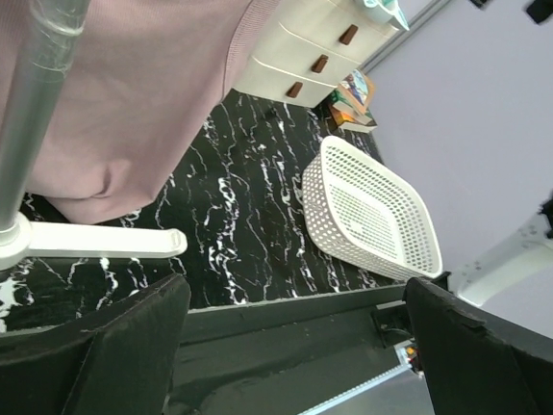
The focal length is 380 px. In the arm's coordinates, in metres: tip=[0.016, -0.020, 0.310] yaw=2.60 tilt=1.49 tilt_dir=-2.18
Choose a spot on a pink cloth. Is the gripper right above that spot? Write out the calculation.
Pink cloth: at (156, 62)
Going straight down, the gripper lands at: (78, 394)
Gap right in the picture ≈ -0.066 m, ignoring height (the point only appears right of the landing spot because of the viewpoint)
Gap up in the picture ≈ 0.213 m
Picture right, in the arm's axes = (cos(yaw), sin(yaw)) = (cos(2.60), sin(2.60)) = (-0.857, 0.516)
Picture up, in the arm's axes = (-sin(yaw), cos(yaw)) = (-0.516, -0.857)
Move = gap right * picture right + gap up * picture up = -0.066 * (-0.857, 0.516) + 0.213 * (-0.516, -0.857) = (-0.053, -0.217) m
Goal = tip + move = (0.016, -0.020) + (-0.053, -0.217) = (-0.037, -0.237) m
Length of the move = sqrt((-0.053)^2 + (-0.217)^2) = 0.223 m
Lined up (within 0.02 m)? 0.223 >= 0.02, so no
